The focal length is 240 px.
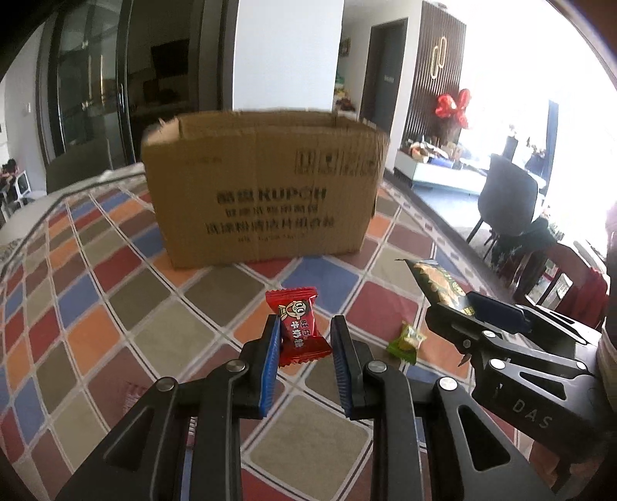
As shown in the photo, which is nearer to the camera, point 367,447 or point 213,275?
point 367,447

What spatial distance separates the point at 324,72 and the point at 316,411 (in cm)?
153.3

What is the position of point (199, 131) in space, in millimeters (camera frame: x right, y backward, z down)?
(-144, -264, -177)

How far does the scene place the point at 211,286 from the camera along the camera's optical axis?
0.781 ft

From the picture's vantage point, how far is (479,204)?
1150 millimetres

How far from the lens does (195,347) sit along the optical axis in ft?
0.604

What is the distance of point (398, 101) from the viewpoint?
2.057 meters

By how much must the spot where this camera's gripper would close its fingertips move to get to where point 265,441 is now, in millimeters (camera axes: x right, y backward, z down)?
(-29, -3, 94)

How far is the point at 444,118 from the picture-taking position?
1.924 meters

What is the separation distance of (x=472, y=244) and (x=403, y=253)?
75.08 inches

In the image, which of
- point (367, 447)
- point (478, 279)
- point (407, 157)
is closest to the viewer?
point (367, 447)

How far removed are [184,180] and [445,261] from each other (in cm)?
34.1

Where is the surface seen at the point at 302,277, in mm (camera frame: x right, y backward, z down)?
(-3, -259, 17)

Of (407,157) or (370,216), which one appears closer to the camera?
(370,216)

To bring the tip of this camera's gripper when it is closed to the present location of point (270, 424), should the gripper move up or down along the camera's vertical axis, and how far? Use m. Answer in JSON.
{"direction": "down", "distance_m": 0.085}

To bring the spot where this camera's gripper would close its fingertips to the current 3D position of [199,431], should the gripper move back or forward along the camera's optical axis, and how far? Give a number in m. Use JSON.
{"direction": "back", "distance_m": 0.084}

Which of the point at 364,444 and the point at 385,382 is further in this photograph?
the point at 364,444

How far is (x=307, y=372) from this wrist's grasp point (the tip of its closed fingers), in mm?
74

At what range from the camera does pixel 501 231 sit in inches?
39.66

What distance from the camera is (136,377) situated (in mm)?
150

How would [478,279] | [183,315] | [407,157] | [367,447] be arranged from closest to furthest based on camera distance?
[367,447] → [183,315] → [478,279] → [407,157]

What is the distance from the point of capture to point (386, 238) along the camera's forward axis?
0.329m

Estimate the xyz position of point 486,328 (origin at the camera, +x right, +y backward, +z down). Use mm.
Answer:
(98, -98, 36)

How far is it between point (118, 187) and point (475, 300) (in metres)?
0.682

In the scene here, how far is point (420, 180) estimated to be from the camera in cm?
212.4

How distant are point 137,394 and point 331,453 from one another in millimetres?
156

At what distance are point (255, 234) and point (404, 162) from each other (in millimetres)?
2423
